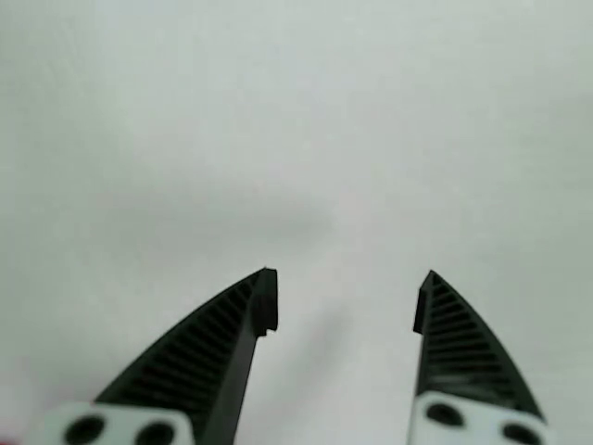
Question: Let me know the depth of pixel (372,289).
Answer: It's roughly 0.171 metres from the lens.

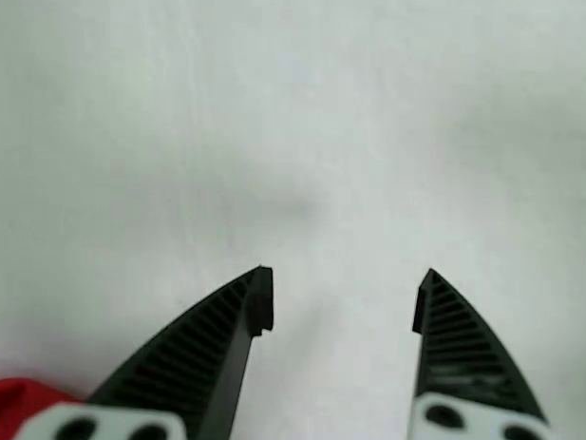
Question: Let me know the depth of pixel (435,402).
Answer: It's roughly 0.076 metres from the lens.

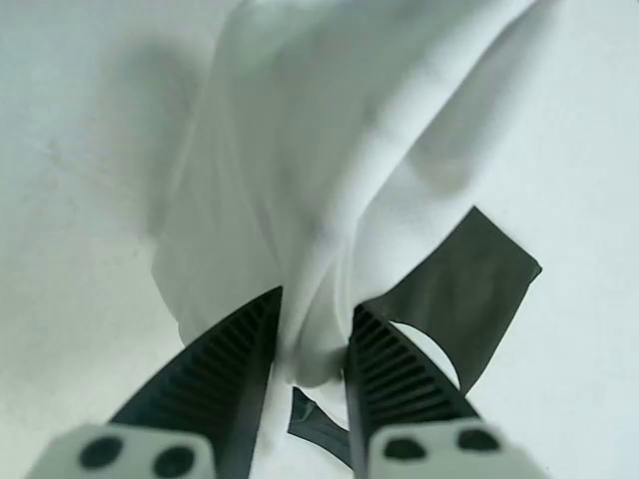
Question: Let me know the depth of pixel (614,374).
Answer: It's roughly 0.353 metres from the lens.

